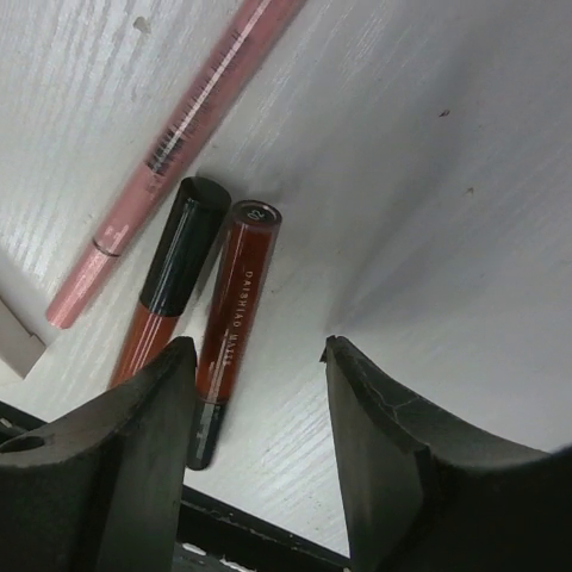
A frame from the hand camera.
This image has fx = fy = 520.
- How much left-right adjustment before the fingers are lined up with the orange-red lip gloss tube at (254, 217)? Give it in m. Tell me briefly.
- Probably 0.001 m left.
- tcp to the orange-red lip gloss tube at (254, 217) along the approach axis, how far
Give it in m. Tell me briefly.
- 0.015 m from the fingertips.
